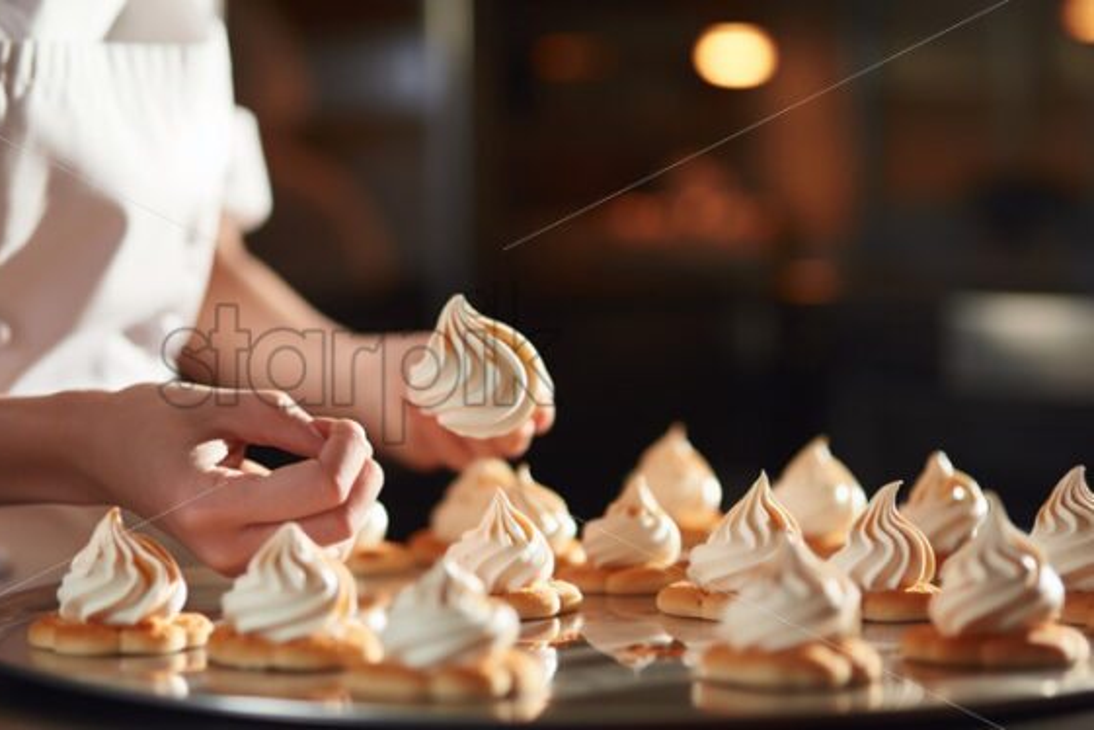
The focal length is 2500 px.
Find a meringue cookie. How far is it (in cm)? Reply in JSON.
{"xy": [478, 375], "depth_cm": 118.2}
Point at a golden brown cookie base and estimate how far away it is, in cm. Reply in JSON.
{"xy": [997, 647], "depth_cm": 95.8}
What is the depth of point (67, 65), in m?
1.215
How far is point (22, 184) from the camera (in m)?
1.199
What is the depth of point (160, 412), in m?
1.023
